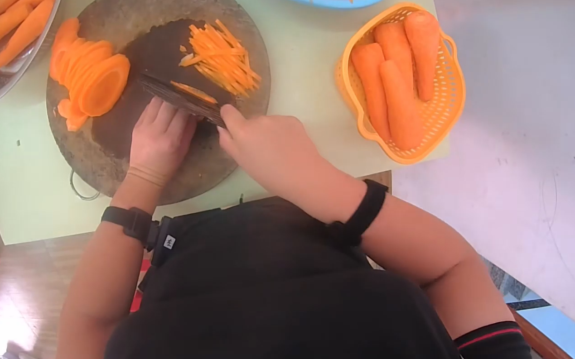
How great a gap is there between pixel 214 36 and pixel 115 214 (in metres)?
0.27

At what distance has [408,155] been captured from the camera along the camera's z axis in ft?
1.40

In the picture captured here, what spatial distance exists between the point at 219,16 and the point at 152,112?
166 millimetres

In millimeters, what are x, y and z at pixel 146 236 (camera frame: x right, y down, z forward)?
(-174, 72, 310)

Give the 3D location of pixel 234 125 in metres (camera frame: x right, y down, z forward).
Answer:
(-0.054, -0.056, 0.279)

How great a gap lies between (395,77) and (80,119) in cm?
46.7

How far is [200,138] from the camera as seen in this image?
0.37 m

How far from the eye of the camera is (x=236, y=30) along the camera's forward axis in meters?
0.34

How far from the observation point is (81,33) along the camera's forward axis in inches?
10.88

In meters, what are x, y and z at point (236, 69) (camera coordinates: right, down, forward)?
(-0.067, -0.147, 0.348)

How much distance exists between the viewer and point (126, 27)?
299 millimetres

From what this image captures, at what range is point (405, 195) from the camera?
122.5cm

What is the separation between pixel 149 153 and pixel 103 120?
113 millimetres

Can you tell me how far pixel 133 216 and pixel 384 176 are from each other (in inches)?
50.37

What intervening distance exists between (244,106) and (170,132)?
0.379 feet

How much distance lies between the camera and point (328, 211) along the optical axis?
0.894 ft

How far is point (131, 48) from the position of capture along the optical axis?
0.31 meters

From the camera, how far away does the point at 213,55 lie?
332 mm
